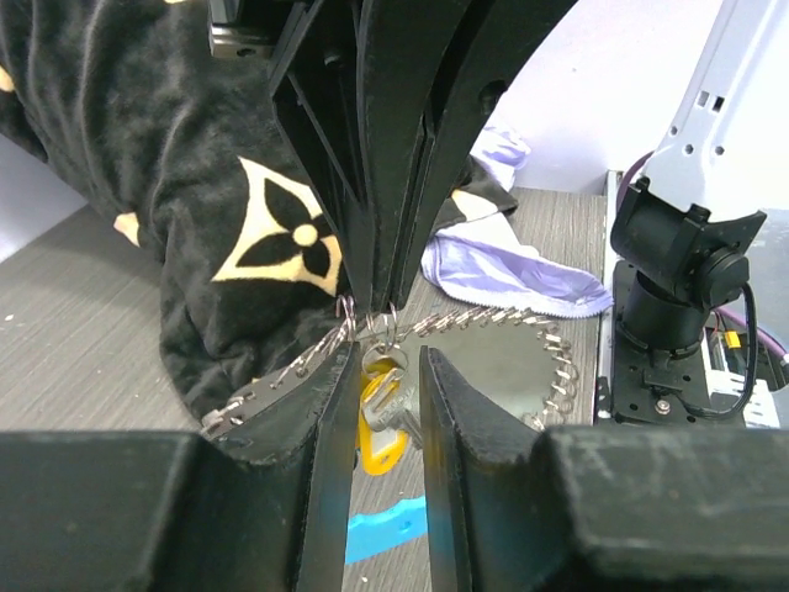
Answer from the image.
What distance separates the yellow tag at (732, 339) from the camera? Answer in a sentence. The yellow tag at (732, 339) sits about 0.428 meters away.
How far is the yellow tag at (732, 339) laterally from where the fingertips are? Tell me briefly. Something like 0.305 meters to the right.
